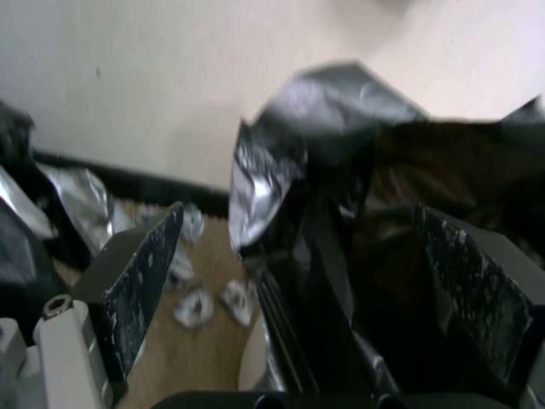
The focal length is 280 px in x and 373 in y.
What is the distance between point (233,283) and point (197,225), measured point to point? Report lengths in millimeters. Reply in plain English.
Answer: Between point (233,283) and point (197,225), the distance is 101 mm.
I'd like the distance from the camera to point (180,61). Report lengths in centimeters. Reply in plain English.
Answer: Along the camera's viewing axis, point (180,61) is 34.6 cm out.
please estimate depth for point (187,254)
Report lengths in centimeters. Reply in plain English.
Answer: Point (187,254) sits 46.6 cm from the camera.
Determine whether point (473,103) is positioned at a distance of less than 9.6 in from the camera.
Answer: no
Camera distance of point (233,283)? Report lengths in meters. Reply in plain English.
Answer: The range from the camera to point (233,283) is 0.472 m.
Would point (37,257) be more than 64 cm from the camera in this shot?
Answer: no
